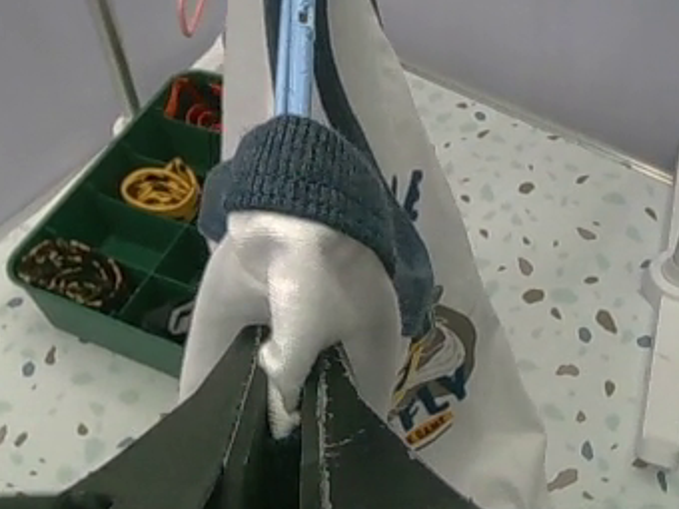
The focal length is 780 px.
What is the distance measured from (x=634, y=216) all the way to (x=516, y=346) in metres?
0.199

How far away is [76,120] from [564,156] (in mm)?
535

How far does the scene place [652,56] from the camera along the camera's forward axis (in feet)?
2.543

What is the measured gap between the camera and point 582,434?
0.636 metres

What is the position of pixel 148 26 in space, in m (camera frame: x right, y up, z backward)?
(-0.217, 0.259, -0.870)

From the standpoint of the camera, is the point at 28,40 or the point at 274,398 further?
the point at 28,40

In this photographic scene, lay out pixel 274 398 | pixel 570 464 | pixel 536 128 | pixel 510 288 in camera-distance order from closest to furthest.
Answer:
pixel 274 398
pixel 570 464
pixel 510 288
pixel 536 128

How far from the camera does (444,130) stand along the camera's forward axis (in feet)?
2.845

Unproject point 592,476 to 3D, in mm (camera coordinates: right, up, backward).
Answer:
(197, -172, -615)

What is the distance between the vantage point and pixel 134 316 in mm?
664

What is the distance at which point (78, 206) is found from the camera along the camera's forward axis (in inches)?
29.00

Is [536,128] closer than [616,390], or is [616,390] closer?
[616,390]

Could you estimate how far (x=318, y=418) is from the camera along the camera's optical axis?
3.83 inches

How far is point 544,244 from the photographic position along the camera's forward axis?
2.490 ft

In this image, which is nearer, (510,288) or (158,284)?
(158,284)

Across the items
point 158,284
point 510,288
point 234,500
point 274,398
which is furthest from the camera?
point 510,288

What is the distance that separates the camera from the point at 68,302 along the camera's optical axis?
2.127 ft

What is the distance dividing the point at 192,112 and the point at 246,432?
2.541 ft

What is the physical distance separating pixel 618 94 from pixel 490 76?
0.528 feet

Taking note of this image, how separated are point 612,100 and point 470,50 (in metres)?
0.181

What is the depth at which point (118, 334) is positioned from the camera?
660mm

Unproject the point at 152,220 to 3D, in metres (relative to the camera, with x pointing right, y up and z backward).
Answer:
(-0.175, 0.032, -0.731)

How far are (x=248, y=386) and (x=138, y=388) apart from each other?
2.002 feet
